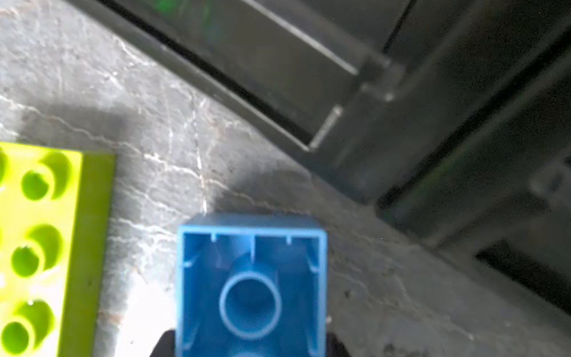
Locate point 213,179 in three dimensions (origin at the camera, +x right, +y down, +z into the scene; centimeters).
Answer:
(-2.1, 0.0, 10.6)

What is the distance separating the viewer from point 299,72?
6.4 centimetres

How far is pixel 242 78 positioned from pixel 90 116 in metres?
0.059

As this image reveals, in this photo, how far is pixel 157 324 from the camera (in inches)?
4.23

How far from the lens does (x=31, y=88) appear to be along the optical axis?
0.104 m

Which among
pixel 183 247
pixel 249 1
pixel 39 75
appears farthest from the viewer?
pixel 39 75

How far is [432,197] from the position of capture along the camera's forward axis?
0.065 meters

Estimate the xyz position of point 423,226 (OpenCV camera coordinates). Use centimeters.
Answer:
(2.3, 0.7, 7.0)

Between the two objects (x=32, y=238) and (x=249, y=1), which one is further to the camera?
(x=32, y=238)

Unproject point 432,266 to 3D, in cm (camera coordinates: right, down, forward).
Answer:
(3.8, 2.1, 10.7)

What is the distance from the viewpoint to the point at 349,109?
0.202 feet

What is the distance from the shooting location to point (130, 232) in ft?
0.349

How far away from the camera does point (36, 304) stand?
8.8cm

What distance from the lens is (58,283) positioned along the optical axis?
8.8cm

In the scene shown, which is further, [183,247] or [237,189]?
[237,189]

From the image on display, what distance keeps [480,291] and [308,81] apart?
0.076 meters

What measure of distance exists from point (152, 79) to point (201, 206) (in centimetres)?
3.7

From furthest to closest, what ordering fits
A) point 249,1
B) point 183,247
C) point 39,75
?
point 39,75 → point 183,247 → point 249,1

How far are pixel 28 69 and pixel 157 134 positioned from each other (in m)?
0.044

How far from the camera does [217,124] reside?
0.344ft

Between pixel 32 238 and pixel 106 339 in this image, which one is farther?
pixel 106 339

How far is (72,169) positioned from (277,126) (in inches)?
2.02

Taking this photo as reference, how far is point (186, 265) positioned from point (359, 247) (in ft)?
0.155
